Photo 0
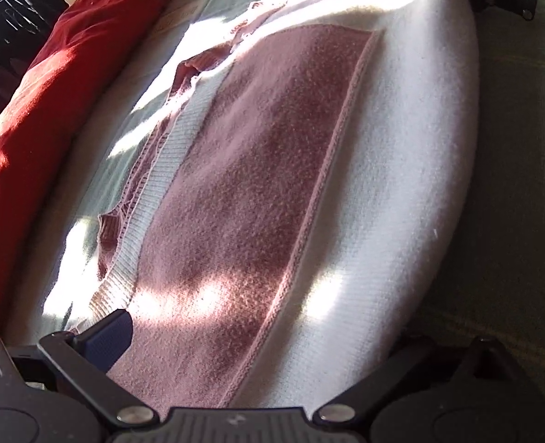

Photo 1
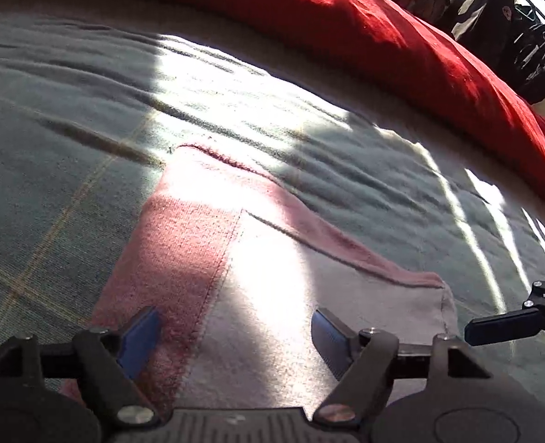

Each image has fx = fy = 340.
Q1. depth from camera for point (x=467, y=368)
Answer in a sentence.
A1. It's 7.3 cm away.

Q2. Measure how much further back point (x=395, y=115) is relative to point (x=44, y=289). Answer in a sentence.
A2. Point (x=395, y=115) is 40.8 cm farther back.

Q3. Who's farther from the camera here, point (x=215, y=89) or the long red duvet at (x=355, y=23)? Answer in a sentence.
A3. The long red duvet at (x=355, y=23) is deeper.

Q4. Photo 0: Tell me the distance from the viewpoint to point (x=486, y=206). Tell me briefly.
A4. 13.0 cm.

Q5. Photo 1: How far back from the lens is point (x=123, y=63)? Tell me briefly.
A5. Looks like 35.5 cm.

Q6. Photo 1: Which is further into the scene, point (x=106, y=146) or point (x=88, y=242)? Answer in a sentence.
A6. Point (x=106, y=146) is the more distant one.

